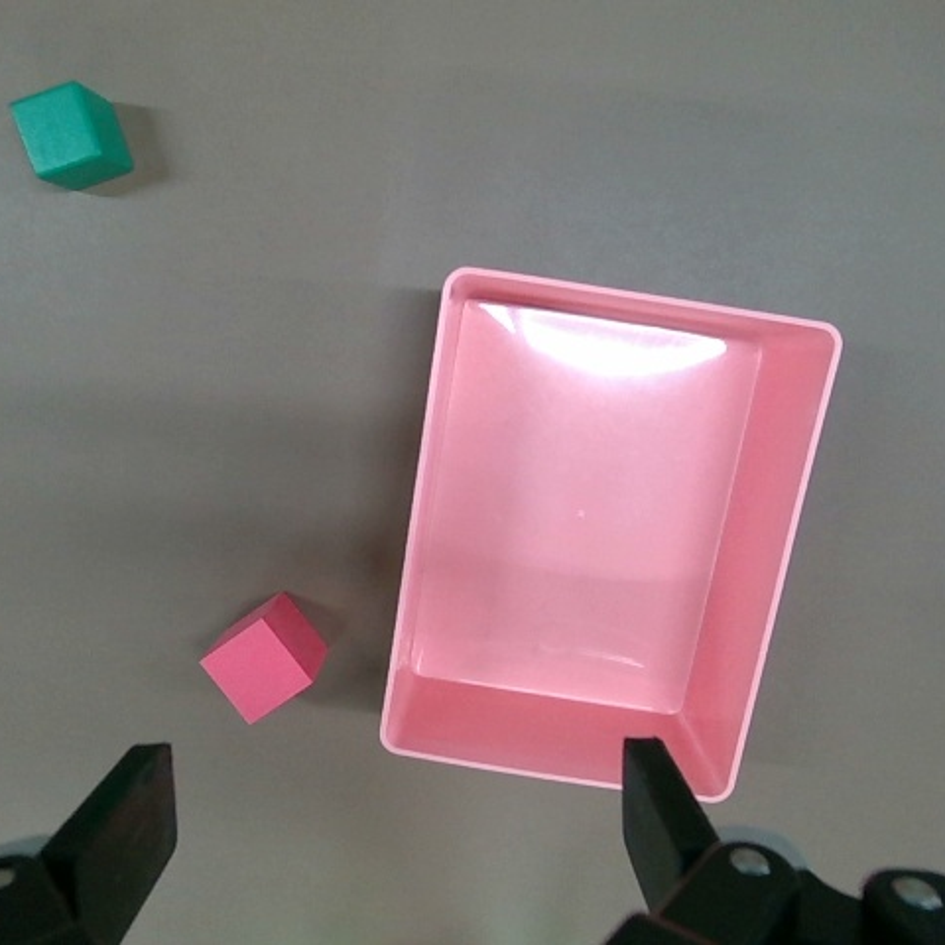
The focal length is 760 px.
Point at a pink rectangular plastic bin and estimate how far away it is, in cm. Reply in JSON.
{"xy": [623, 438], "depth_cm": 56.0}
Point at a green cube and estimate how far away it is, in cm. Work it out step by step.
Pixel: (65, 123)
Opposite edges: (26, 153), (117, 120)
Apparent size = sqrt((117 - 26)^2 + (153 - 120)^2) = 97 px
Actual size: about 6.5 cm
Distance = focal length * actual size / apparent size = 760 * 6.5 / 97 = 50.9 cm
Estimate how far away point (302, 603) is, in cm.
59.9
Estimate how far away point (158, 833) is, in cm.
14.1
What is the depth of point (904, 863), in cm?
61.5
